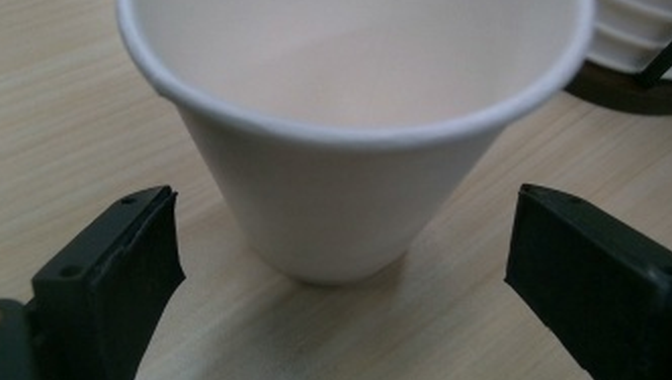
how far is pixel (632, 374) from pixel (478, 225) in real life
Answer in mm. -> About 94 millimetres apart.
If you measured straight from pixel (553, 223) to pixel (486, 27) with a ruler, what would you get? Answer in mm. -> approx 48 millimetres
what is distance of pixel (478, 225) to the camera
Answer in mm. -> That's 163 millimetres.
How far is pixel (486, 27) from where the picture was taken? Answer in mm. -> Around 104 millimetres.
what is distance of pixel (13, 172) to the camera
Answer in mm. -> That's 157 millimetres.
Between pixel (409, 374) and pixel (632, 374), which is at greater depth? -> My answer is pixel (409, 374).
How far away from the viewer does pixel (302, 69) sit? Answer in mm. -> It's about 129 millimetres away.
